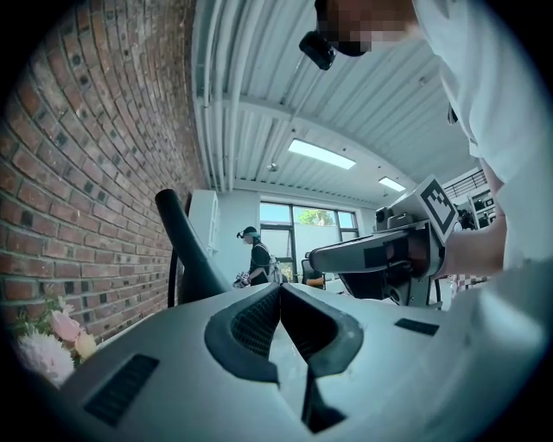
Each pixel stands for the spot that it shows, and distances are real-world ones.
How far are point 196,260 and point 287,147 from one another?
7.721ft

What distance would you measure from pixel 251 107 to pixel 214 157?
1.015m

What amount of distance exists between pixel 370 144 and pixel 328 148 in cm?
78.1

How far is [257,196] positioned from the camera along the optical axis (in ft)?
9.925

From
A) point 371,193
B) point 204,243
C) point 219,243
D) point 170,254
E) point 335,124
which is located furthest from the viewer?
point 371,193

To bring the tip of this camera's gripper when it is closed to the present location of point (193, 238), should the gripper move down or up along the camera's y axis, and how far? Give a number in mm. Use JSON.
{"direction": "up", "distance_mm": 24}

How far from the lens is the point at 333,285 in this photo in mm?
3158

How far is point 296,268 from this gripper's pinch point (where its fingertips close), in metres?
3.333

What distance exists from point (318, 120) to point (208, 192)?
169.8 cm

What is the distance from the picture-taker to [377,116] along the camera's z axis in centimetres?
134.4

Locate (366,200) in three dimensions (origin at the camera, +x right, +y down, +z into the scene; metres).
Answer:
(3.266, -0.725, 4.246)

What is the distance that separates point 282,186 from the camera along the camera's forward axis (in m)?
3.271

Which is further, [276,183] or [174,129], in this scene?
[276,183]

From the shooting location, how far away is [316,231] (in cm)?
366.5

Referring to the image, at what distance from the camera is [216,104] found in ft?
3.128

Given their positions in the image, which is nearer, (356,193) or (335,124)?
(335,124)

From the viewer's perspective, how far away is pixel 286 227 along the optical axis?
337.4 cm

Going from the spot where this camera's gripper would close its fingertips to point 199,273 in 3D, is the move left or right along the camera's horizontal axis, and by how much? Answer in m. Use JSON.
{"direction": "left", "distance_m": 0.120}

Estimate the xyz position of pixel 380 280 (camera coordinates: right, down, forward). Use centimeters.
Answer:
(14.0, 8.3, 14.2)

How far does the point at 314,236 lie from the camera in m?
3.604

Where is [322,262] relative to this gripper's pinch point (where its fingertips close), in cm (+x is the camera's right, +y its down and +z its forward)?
(4.1, -0.8, 2.5)

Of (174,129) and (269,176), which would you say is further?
(269,176)

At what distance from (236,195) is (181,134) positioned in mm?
1972

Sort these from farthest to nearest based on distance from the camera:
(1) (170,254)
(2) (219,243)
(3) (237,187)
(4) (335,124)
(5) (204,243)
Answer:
(3) (237,187) > (2) (219,243) > (4) (335,124) > (5) (204,243) > (1) (170,254)

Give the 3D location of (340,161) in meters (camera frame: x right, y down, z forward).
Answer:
(0.999, -0.943, 1.887)

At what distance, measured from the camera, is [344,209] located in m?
4.165

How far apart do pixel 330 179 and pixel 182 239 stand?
11.261 ft
